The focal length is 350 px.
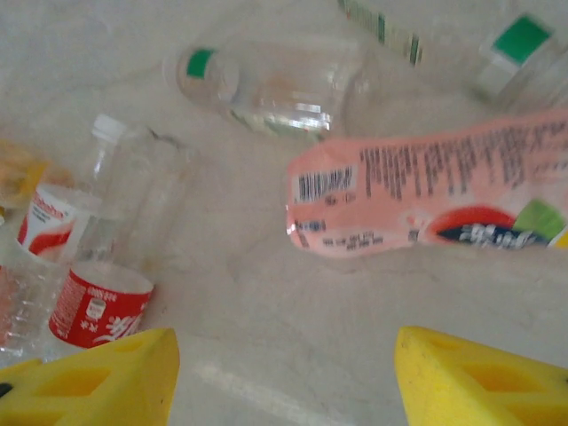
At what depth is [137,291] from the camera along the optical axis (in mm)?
259

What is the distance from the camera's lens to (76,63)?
369mm

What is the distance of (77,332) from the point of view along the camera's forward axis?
0.240 metres

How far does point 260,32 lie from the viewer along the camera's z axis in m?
0.289

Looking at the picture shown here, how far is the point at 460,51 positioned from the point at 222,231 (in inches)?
7.84

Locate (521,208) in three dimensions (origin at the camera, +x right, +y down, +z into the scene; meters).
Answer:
(0.107, -0.003, 0.153)

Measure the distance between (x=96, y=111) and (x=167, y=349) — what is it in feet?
1.098

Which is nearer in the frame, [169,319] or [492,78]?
[492,78]

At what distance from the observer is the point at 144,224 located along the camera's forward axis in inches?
12.04

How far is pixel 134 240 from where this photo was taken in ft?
1.008

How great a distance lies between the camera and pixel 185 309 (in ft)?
0.914

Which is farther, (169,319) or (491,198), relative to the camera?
(169,319)

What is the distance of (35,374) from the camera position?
0.067m

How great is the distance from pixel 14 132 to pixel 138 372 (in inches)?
17.29

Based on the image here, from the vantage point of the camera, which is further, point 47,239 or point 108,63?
point 108,63

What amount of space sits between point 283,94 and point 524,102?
5.53 inches

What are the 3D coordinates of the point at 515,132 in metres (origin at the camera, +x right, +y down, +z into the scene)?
(0.109, -0.038, 0.159)
